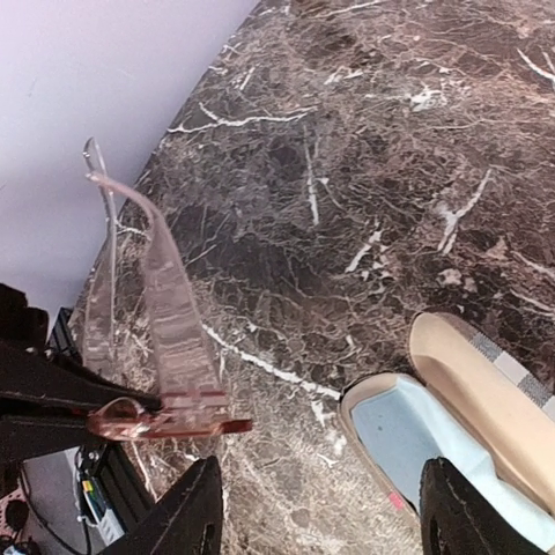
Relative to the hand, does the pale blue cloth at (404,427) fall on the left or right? Right
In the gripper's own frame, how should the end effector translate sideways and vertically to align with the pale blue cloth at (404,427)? 4.9 cm to the right, 8.7 cm down
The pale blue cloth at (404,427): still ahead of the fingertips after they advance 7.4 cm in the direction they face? Yes
